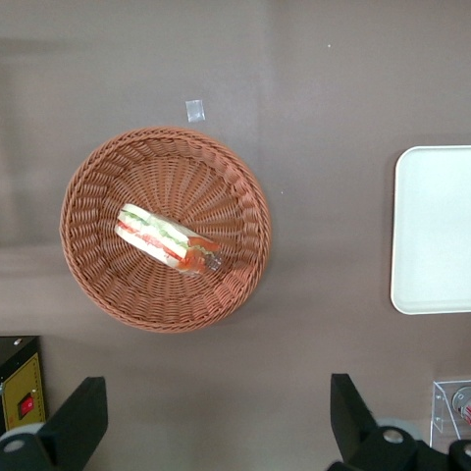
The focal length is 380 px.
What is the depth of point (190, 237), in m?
0.481
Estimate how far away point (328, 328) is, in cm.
62.2
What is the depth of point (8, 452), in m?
0.097
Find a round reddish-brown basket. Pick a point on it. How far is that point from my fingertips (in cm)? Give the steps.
Where the fingertips would meet: at (216, 363), depth ≈ 16.3 cm
Round reddish-brown basket: at (175, 172), depth ≈ 56.5 cm
Forward = object depth − fingertip depth = 56.5 − 16.3 = 40.2 cm
Right of the fingertips ≈ -9.1 cm
Down from the fingertips ≈ -15.5 cm
Distance = √(forward² + right² + down²) = √(40.2² + (-9.1)² + (-15.5)²) = 44.0 cm
